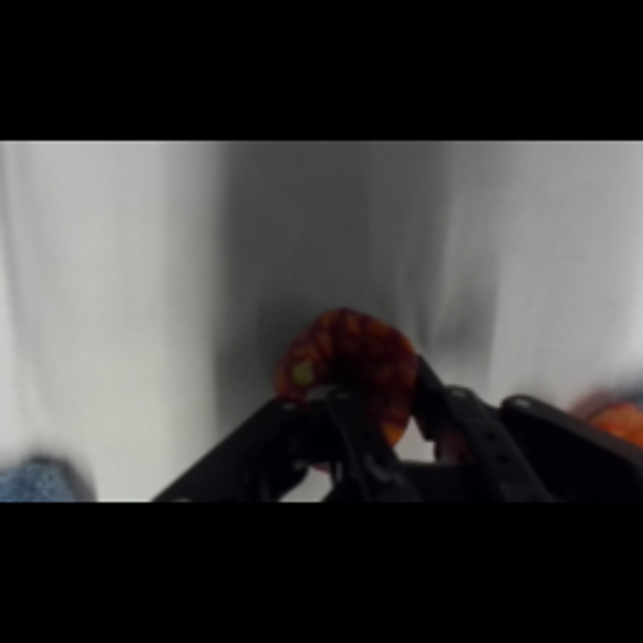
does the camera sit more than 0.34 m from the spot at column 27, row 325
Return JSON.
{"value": false}

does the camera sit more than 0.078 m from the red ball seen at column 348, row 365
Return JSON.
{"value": true}

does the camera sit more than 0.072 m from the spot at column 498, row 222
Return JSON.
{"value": true}

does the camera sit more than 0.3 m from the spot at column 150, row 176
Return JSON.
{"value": false}

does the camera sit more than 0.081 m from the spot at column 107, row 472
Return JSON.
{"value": true}

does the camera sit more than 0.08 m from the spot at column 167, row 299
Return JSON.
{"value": true}

